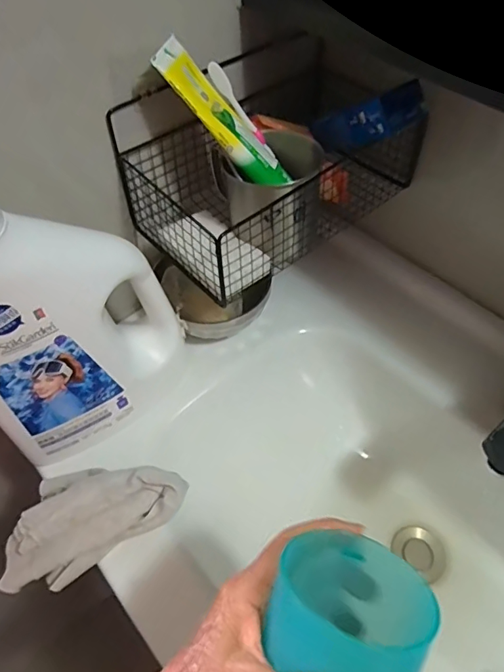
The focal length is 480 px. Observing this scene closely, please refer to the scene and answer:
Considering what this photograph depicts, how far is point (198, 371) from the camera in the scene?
52.6 cm

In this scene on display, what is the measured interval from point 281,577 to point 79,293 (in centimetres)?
24.0

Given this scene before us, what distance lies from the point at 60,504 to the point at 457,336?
463mm

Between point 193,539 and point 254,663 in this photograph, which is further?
point 193,539

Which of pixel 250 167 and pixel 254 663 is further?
pixel 250 167

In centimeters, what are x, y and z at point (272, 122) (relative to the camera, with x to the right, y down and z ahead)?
(2.1, -21.6, 48.8)

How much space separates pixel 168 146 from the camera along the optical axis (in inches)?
18.86

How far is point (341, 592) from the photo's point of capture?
0.933ft

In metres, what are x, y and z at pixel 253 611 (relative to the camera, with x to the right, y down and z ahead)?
(0.001, 0.143, 0.251)

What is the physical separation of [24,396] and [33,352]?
0.156 ft

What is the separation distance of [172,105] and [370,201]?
0.219 m

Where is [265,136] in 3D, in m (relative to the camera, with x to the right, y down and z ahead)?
(0.013, -0.194, 0.469)

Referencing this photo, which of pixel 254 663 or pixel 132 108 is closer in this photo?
pixel 254 663

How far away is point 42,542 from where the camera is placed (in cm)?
39.5

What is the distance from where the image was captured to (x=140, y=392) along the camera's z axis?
471 mm

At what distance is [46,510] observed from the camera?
407mm

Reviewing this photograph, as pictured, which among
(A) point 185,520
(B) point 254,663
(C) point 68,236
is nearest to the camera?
(B) point 254,663

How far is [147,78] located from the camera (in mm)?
423

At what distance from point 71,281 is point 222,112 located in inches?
8.08

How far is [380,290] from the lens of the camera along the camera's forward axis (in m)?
0.614

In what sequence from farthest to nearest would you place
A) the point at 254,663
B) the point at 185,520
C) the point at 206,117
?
the point at 185,520 > the point at 206,117 > the point at 254,663

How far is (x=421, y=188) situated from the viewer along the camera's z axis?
75.7cm

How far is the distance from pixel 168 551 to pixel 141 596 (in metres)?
0.040
